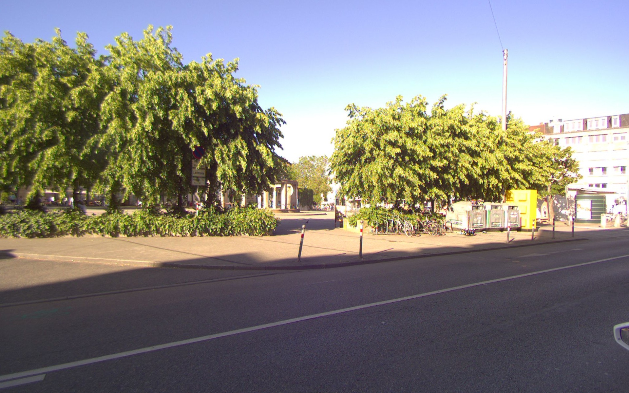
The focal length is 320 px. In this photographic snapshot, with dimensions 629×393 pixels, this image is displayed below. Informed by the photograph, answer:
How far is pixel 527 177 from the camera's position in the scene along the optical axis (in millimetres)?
20533

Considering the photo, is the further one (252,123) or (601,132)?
(601,132)

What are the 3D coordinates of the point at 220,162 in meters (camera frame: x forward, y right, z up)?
(13.28, -3.97, 1.44)

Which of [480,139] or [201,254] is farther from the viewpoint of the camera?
[480,139]

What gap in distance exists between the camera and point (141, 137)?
1149cm

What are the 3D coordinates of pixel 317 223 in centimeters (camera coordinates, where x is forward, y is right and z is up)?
(1979, 6, -145)

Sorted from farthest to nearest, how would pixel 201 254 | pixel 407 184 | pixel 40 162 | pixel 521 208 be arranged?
pixel 521 208, pixel 407 184, pixel 40 162, pixel 201 254

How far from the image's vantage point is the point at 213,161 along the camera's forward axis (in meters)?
14.7

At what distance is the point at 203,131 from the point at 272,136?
3896mm

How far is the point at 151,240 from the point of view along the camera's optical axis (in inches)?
451

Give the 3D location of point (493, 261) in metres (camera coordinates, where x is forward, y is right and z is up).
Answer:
(8.60, 4.71, -1.62)

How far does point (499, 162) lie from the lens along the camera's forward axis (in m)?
18.7

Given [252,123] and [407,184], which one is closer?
[252,123]

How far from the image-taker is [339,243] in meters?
11.7

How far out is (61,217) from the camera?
1212 centimetres

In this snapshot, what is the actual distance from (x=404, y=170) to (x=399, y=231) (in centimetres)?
301

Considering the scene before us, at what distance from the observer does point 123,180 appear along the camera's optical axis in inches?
452

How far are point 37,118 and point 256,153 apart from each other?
772 cm

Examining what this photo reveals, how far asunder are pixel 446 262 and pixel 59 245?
1143 centimetres

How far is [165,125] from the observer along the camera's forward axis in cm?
1282

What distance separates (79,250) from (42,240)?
2.81 meters

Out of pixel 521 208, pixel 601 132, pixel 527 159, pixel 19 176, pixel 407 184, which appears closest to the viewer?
pixel 19 176

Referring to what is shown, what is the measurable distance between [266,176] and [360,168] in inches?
185
